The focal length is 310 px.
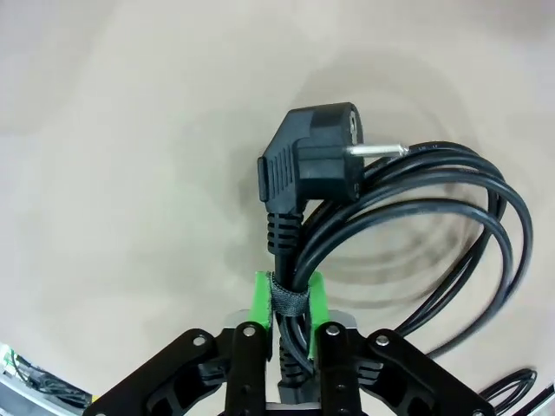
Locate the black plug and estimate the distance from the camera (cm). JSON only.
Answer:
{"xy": [313, 168], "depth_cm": 11.3}

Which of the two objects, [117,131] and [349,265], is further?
[349,265]

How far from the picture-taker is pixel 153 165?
16.0 cm

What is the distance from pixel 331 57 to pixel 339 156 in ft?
0.208

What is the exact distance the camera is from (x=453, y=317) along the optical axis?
0.230 metres

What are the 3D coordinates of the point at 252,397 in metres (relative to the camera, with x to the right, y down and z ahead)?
(-0.008, 0.051, 0.078)

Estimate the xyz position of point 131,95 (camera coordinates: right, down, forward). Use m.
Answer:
(-0.076, -0.062, 0.142)

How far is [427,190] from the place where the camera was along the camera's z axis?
17.3 centimetres

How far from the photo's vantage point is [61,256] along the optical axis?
18.5 centimetres

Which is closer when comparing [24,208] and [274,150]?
[274,150]

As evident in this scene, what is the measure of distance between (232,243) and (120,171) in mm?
78

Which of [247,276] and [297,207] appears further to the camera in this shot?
[247,276]

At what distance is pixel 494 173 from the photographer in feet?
0.414

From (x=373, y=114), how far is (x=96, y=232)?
7.04 inches

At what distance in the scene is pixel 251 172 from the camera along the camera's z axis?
165 millimetres

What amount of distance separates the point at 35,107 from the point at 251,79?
131mm

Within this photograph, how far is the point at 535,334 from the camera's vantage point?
266 mm

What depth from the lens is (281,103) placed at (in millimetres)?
149
